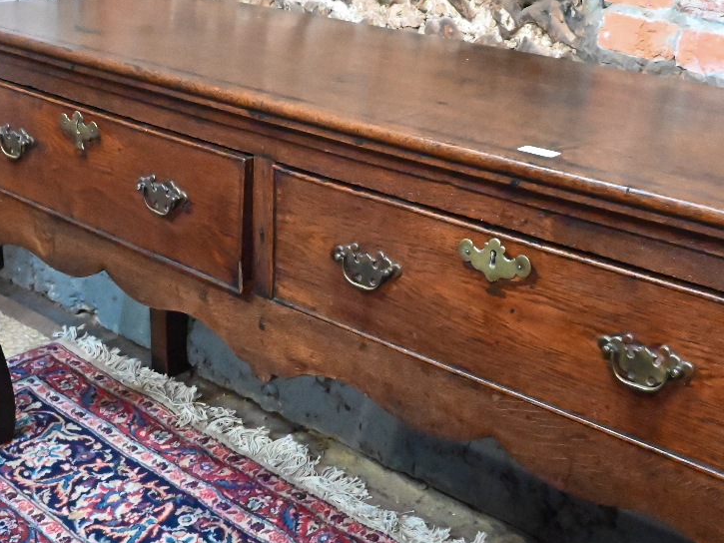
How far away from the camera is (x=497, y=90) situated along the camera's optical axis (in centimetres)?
130

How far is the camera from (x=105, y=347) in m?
2.35

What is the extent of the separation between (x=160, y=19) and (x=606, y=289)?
1.02 metres

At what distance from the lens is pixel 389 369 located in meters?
1.18

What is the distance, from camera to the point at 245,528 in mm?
1742

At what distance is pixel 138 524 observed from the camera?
174 centimetres

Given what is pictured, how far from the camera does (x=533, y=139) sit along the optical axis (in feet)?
3.46

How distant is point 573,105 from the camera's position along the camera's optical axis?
1235 millimetres

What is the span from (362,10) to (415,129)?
86 cm

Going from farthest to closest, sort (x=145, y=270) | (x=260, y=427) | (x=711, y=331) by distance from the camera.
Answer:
(x=260, y=427)
(x=145, y=270)
(x=711, y=331)

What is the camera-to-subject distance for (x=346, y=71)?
1351 mm

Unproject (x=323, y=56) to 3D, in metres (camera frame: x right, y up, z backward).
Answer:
(-0.06, 0.32, -1.45)

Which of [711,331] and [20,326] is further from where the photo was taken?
[20,326]

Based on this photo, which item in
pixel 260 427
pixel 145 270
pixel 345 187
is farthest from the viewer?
pixel 260 427

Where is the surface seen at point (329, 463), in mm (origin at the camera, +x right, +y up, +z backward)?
(-69, -403, -1995)

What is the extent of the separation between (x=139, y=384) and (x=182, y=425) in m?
0.21

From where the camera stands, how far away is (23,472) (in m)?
1.86

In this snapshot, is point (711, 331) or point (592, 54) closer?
point (711, 331)

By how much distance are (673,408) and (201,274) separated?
0.66 m

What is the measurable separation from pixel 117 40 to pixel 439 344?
0.71 m

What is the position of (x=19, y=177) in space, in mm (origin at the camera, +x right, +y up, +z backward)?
(-552, 152, -1543)

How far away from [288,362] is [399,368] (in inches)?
7.5

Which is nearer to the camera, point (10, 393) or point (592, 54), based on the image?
point (592, 54)
